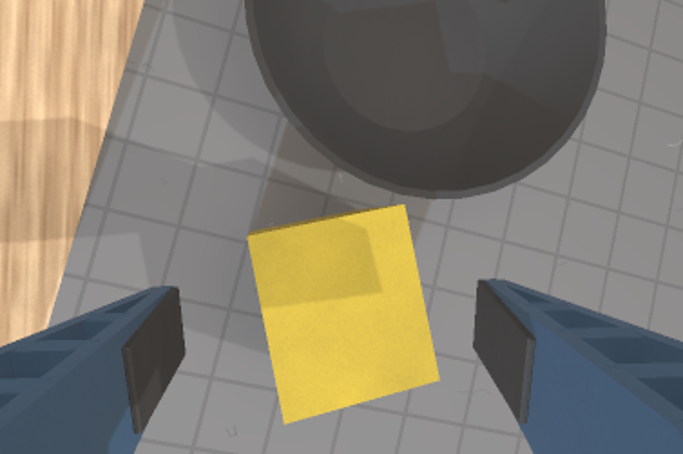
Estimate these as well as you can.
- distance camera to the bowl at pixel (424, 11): 0.194 m.
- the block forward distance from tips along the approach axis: 0.022 m.
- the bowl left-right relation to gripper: Right.
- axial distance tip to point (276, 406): 0.063 m.
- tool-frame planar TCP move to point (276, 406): 0.022 m left and 0.075 m down.
